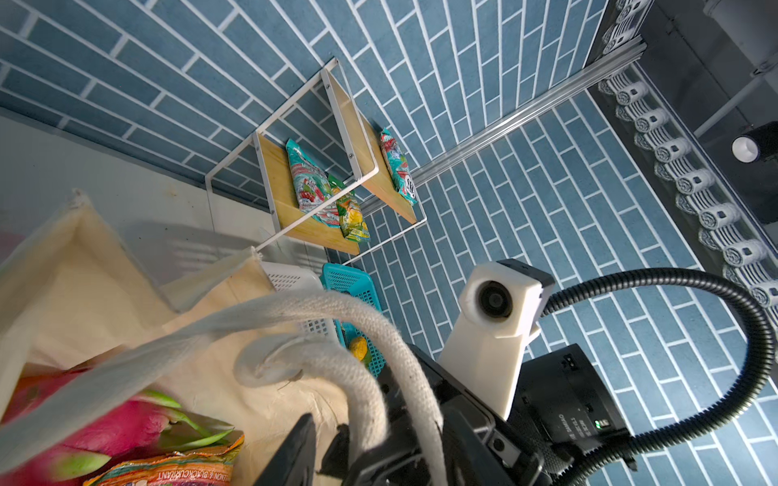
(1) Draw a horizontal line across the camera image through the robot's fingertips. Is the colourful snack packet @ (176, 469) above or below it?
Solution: Below
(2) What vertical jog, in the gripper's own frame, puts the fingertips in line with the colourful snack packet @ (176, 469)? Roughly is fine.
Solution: Down by 18 cm
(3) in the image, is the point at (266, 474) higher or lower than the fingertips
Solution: Lower
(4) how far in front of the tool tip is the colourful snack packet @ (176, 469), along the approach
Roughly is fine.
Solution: 8 cm
